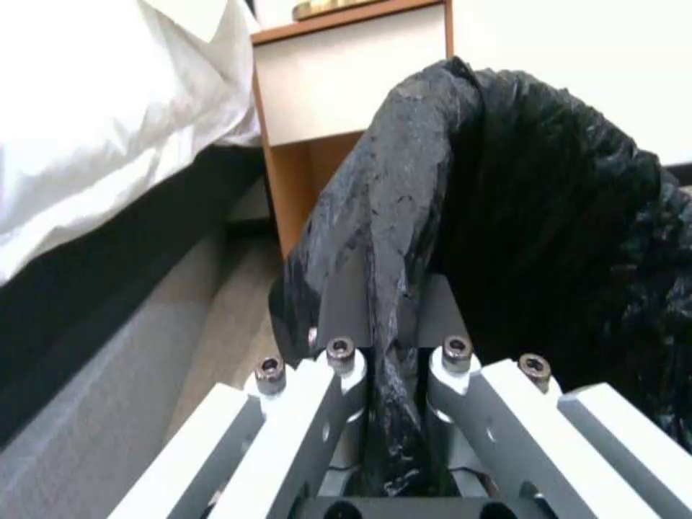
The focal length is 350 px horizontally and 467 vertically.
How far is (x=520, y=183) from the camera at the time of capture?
18.0 cm

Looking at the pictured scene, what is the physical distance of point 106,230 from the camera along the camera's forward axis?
43.3 cm

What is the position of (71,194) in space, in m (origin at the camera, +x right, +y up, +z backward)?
(-0.273, 0.053, -0.348)

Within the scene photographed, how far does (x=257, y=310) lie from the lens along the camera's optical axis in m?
0.84

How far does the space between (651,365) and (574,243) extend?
0.07 m

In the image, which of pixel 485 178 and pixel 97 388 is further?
pixel 97 388

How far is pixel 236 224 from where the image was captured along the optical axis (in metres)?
1.18

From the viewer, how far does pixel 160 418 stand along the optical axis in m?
0.57

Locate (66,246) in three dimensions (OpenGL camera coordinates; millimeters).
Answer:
(-301, 15, -378)

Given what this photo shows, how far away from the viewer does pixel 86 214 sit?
1.207 feet

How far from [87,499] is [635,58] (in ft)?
4.16

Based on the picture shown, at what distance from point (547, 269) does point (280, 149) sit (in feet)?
2.23

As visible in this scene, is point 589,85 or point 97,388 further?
point 589,85

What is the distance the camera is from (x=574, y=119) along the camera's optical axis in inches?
6.88

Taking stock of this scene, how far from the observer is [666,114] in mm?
909

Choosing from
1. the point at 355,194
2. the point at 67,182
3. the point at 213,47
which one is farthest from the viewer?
the point at 213,47

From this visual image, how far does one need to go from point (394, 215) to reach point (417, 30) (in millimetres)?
618

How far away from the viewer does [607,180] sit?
0.19 m

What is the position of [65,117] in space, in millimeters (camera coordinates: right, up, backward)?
(-269, 106, -336)

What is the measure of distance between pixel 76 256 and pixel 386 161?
41.8cm

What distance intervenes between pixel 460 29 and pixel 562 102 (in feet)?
2.71

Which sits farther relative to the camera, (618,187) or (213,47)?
(213,47)

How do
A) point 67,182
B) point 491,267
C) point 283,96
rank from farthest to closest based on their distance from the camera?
point 283,96, point 67,182, point 491,267
